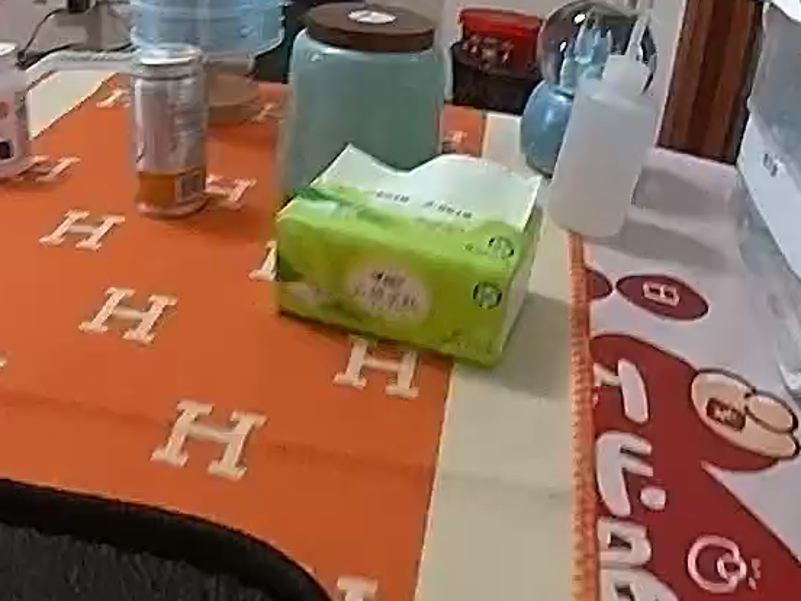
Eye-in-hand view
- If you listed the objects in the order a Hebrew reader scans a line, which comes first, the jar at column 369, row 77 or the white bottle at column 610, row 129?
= the white bottle
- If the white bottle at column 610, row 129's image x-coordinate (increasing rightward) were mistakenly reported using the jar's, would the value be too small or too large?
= too small
